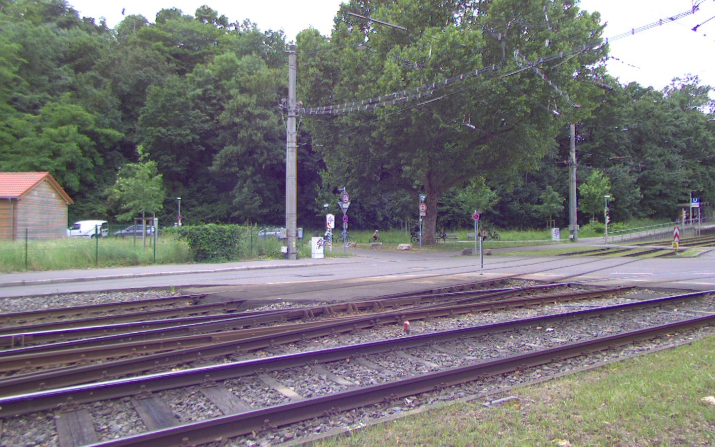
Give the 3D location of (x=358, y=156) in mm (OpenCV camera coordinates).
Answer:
(56, -4958, 37545)

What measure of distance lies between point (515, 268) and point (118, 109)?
174 ft

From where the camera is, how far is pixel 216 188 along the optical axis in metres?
55.8

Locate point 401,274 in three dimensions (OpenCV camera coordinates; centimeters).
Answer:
(134, 150, 1526)

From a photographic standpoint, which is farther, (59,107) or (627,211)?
(627,211)

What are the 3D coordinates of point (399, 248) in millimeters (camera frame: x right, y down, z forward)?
(2680, 1615, 32411)

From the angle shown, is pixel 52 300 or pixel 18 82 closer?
pixel 52 300

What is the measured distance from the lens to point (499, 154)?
3690 cm

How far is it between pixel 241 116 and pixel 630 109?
166ft

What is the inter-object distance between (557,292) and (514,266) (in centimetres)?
630

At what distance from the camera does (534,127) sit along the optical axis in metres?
35.7

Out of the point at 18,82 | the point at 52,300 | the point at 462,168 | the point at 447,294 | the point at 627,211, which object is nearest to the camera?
the point at 52,300

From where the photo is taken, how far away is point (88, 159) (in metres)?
48.5

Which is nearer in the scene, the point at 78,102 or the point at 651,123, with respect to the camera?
the point at 78,102

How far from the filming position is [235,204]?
176ft

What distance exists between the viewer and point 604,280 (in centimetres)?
1380

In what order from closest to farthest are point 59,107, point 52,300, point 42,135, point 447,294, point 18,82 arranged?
point 52,300 < point 447,294 < point 42,135 < point 59,107 < point 18,82

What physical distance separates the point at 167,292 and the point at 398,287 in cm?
556

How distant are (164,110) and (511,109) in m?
35.9

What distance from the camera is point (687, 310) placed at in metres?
9.80

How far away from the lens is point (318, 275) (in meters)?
14.7

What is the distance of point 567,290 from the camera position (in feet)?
39.9

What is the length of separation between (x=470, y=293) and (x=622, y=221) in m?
51.7
